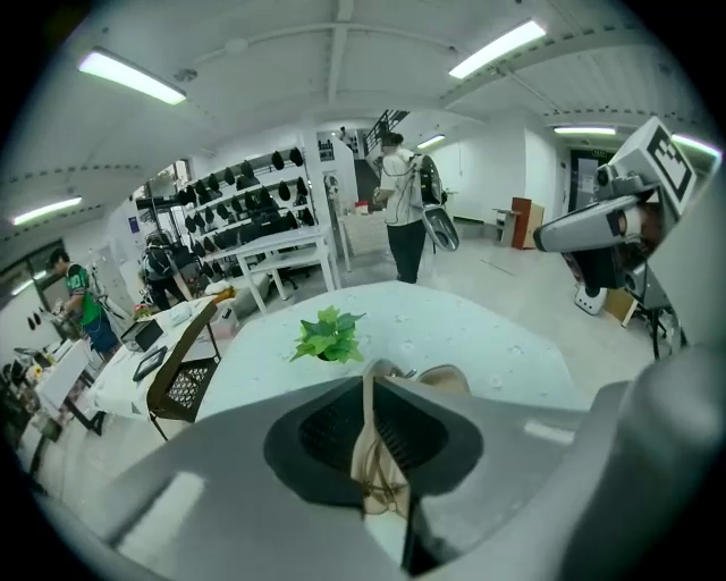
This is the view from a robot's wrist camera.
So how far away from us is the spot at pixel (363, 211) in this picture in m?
2.31

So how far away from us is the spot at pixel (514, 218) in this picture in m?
2.38

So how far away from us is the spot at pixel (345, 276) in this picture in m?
2.31

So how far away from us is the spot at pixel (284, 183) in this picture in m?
1.88

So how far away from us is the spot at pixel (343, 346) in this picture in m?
0.20

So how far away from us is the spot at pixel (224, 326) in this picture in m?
1.29

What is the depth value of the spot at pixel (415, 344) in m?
0.29

